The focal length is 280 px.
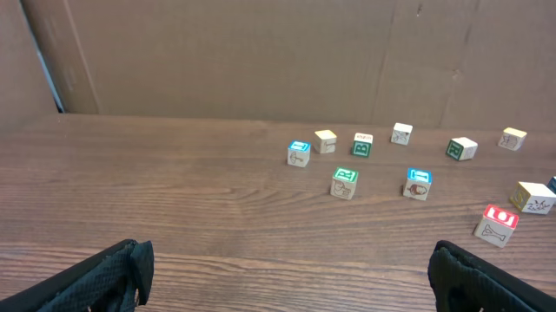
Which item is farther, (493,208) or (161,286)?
(493,208)

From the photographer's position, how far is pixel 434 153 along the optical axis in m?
0.507

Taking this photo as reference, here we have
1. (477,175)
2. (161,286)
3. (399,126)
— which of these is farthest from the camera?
(399,126)

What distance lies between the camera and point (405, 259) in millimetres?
301

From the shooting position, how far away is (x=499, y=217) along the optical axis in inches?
12.40

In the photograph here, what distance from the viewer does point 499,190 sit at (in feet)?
1.351

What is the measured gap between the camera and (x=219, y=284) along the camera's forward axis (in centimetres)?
27.2

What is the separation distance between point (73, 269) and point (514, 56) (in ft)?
2.353

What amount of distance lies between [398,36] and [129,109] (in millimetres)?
626

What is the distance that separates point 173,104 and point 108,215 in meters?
0.373

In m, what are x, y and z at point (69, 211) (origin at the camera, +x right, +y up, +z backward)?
(-0.271, -0.071, -0.359)

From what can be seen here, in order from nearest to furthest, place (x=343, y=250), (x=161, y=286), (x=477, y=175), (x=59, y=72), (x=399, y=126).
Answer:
1. (x=161, y=286)
2. (x=343, y=250)
3. (x=477, y=175)
4. (x=399, y=126)
5. (x=59, y=72)

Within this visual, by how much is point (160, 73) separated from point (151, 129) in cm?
14.3

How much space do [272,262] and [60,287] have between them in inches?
9.88

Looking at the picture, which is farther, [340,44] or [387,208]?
[340,44]

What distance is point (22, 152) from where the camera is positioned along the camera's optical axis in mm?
488

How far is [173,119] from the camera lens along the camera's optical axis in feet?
2.059

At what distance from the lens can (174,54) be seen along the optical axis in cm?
60.6

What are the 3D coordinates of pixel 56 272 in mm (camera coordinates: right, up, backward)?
(-224, -117, -281)

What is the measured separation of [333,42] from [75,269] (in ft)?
1.860

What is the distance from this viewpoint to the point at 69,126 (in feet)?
1.930

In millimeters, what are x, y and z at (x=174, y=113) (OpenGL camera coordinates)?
(-254, 106, -681)

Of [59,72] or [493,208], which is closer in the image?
[493,208]
